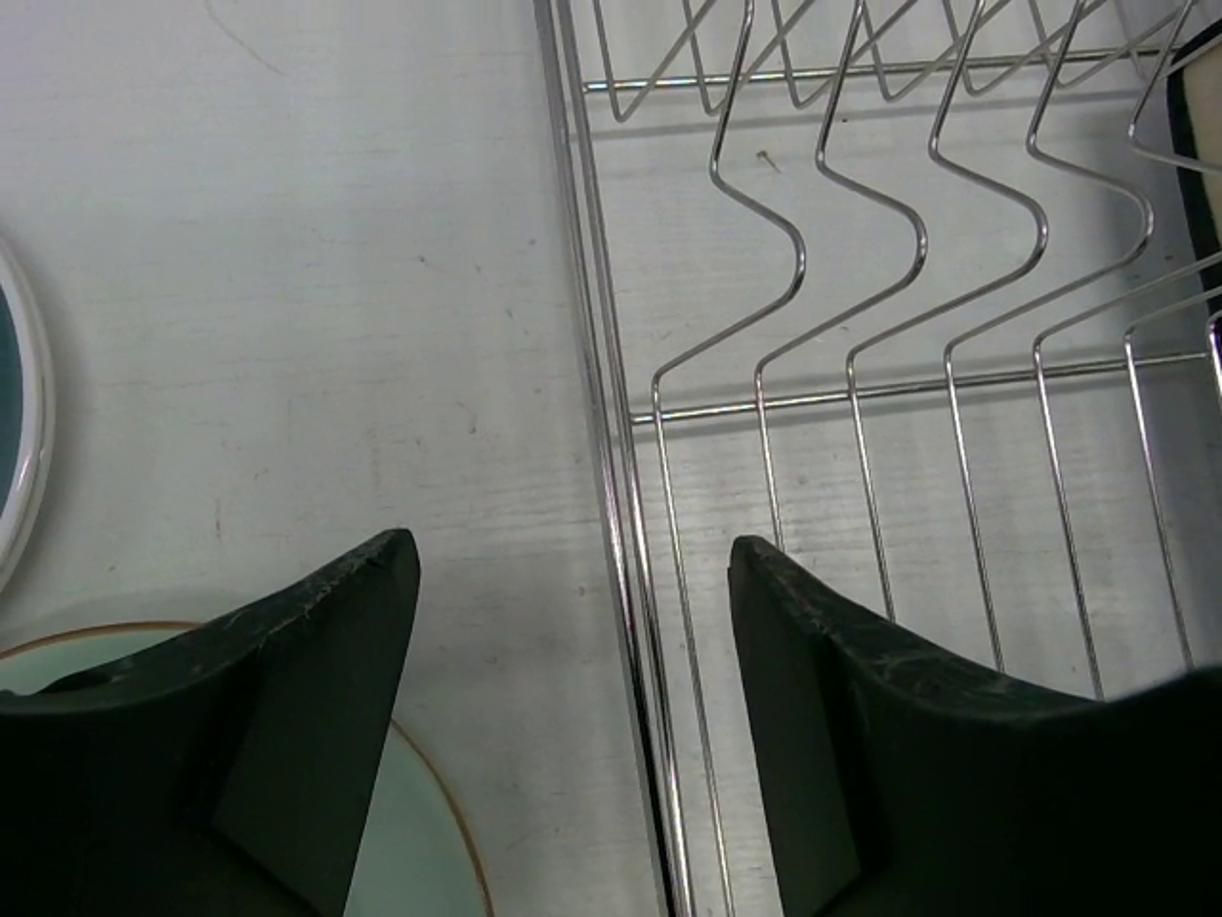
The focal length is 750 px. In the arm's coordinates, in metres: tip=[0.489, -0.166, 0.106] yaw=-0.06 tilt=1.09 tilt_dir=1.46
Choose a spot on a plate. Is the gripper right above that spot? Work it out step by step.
Plate: at (417, 864)
Going straight down, the gripper lands at: (555, 575)
Offset right in the picture ≈ -0.039 m
Offset up in the picture ≈ -0.081 m
Picture right, in the arm's axes = (cos(yaw), sin(yaw)) = (cos(-0.06), sin(-0.06)) = (0.998, -0.060)
Picture up, in the arm's axes = (-sin(yaw), cos(yaw)) = (0.060, 0.998)
Move = offset right · picture right + offset up · picture up = -0.039 · (0.998, -0.060) + (-0.081) · (0.060, 0.998) = (-0.044, -0.078) m
New position = tip + move = (0.489, -0.166) + (-0.044, -0.078) = (0.445, -0.244) m
Distance to move = √((-0.044)² + (-0.078)²) = 0.090 m
Lined up (within 0.02 m)? 0.090 ≥ 0.02, so no
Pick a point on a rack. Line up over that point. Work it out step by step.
Rack: at (905, 205)
Going straight down, the gripper lands at: (555, 575)
Offset right in the picture ≈ 0.123 m
Offset up in the picture ≈ 0.132 m
Picture right, in the arm's axes = (cos(yaw), sin(yaw)) = (cos(-0.06), sin(-0.06)) = (0.998, -0.060)
Picture up, in the arm's axes = (-sin(yaw), cos(yaw)) = (0.060, 0.998)
Move = offset right · picture right + offset up · picture up = 0.123 · (0.998, -0.060) + 0.132 · (0.060, 0.998) = (0.131, 0.124) m
New position = tip + move = (0.489, -0.166) + (0.131, 0.124) = (0.620, -0.042) m
Distance to move = √(0.131² + 0.124²) = 0.180 m
Already lined up (within 0.02 m)? 0.180 ≥ 0.02, so no
